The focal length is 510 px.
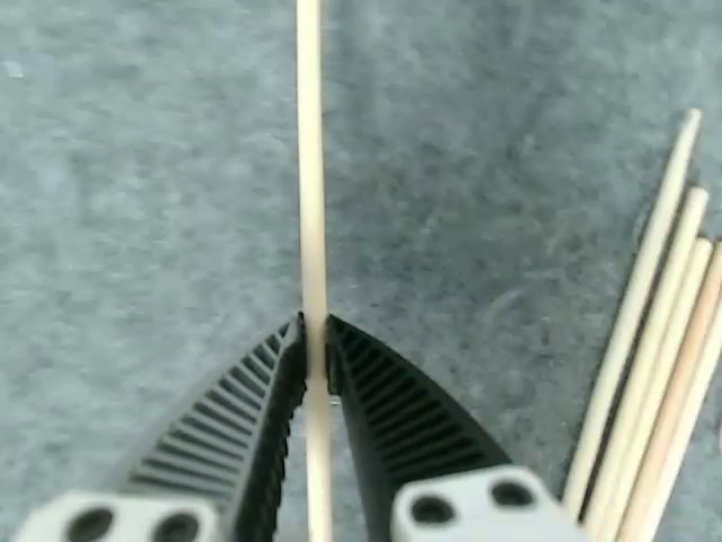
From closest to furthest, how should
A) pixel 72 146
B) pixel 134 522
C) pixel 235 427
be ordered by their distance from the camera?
pixel 134 522
pixel 235 427
pixel 72 146

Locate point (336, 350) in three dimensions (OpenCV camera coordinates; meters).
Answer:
(-0.005, 0.018, 0.117)

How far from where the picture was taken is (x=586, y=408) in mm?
164

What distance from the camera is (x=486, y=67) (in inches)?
6.08

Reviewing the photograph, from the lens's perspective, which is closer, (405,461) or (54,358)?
(405,461)

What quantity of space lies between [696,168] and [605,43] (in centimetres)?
4.9

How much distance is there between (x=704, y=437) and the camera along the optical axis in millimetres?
166

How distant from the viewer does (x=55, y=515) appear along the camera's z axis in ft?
0.226

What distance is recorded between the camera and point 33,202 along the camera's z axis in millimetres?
151

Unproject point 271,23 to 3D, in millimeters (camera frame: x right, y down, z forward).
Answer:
(-25, -73, 151)

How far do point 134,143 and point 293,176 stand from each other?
0.047 m

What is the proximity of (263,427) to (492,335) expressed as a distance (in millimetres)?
91

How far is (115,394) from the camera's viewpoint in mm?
158

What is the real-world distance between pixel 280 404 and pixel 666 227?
13.3 cm

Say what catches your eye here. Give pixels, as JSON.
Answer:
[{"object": "single wooden chopstick", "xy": [310, 169]}]

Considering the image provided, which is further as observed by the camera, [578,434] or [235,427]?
[578,434]

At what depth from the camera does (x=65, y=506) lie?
0.071 m

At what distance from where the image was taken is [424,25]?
153mm
